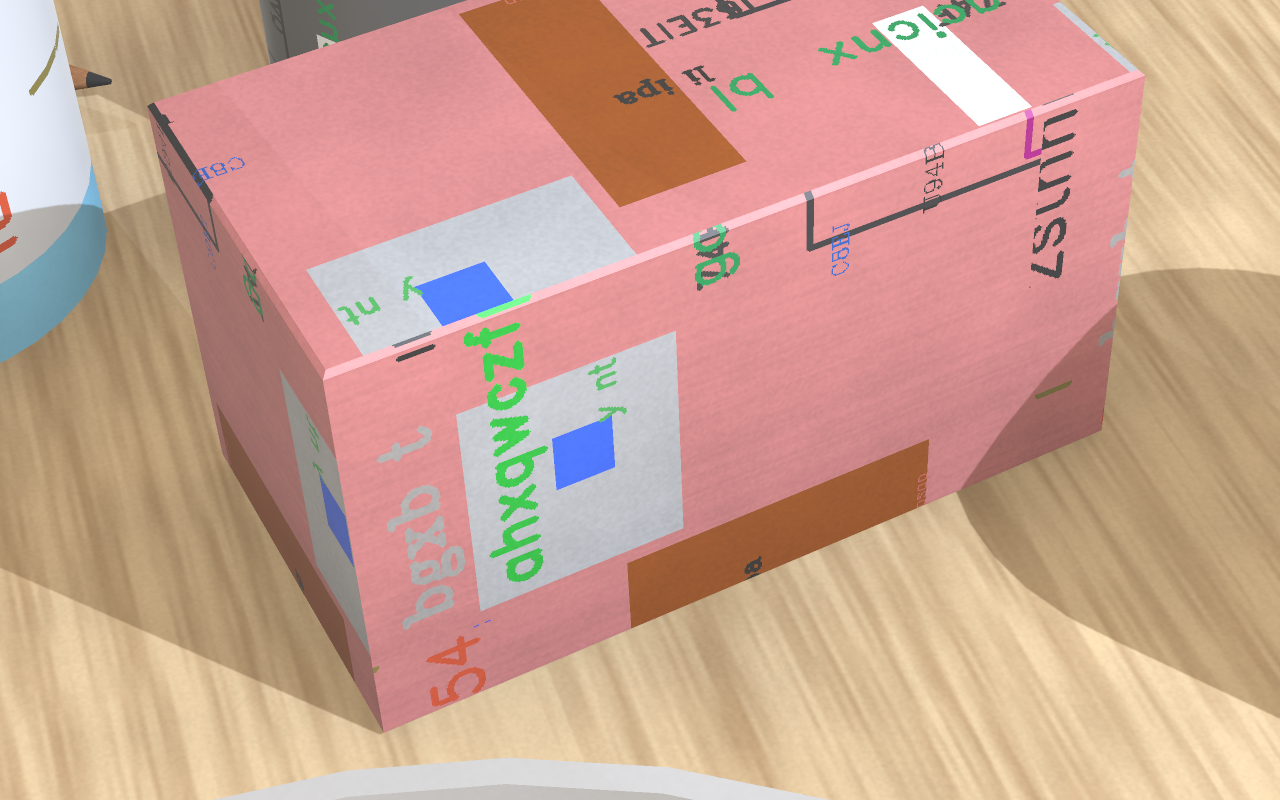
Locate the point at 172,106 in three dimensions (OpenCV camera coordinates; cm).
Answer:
(-6.4, -4.0, 34.6)

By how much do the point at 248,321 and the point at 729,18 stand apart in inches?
3.17

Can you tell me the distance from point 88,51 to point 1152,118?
0.650 feet

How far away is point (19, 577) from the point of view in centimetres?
37.8

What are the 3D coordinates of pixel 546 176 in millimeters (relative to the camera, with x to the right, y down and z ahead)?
(-12, -29, 331)

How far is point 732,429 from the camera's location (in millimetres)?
348

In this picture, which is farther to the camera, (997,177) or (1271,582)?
(1271,582)

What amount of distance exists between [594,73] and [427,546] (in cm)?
7.0

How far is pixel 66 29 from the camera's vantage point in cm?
48.1

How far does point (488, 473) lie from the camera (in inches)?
12.99

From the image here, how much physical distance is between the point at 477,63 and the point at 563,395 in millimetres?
53

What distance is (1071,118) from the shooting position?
0.342m

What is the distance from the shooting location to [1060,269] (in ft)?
1.183

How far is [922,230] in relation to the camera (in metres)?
0.341

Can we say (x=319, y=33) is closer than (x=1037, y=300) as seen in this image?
No

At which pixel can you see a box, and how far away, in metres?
(638,299), 0.323 metres

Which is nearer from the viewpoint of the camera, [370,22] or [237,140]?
[237,140]

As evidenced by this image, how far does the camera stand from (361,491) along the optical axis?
1.052 feet
